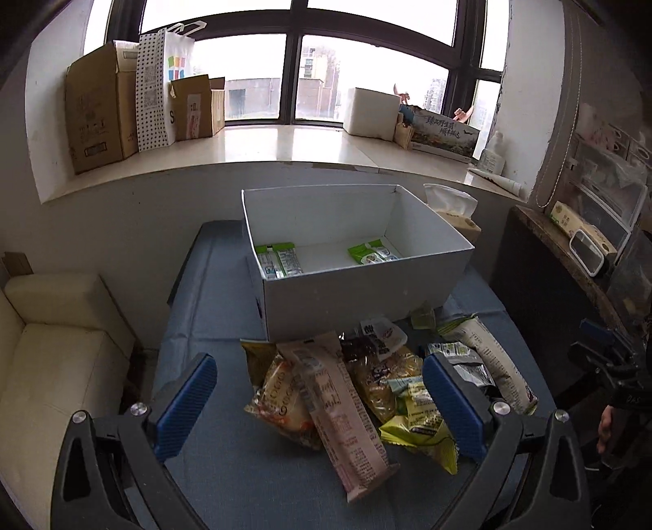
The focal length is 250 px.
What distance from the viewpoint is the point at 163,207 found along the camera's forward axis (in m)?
0.449

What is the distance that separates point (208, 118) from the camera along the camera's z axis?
579 millimetres

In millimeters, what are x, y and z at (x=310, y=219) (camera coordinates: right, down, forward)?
(-19, -107, 418)

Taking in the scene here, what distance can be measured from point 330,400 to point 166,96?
82.6 cm

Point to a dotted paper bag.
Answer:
[157,90]

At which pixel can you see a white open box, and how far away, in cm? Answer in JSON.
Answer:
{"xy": [359, 281], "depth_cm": 25.4}

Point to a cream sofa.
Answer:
(45, 351)

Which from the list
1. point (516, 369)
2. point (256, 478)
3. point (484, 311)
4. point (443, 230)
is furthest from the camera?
point (484, 311)

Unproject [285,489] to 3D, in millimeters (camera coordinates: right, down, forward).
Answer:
(-35, 198, 177)

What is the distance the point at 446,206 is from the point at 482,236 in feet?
0.983

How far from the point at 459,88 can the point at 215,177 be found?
42.44 inches

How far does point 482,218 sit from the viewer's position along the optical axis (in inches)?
23.45

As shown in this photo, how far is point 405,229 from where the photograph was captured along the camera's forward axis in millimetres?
442

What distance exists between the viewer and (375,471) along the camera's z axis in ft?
0.560

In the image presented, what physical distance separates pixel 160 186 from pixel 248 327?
36.8 centimetres

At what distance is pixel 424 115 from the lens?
0.642 m

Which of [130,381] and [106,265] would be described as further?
[130,381]

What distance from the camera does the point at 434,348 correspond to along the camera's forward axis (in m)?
0.273

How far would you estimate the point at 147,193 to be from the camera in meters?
0.416

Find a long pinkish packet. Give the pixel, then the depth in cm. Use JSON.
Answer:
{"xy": [340, 412], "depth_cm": 20.2}

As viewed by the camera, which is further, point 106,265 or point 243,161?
point 106,265
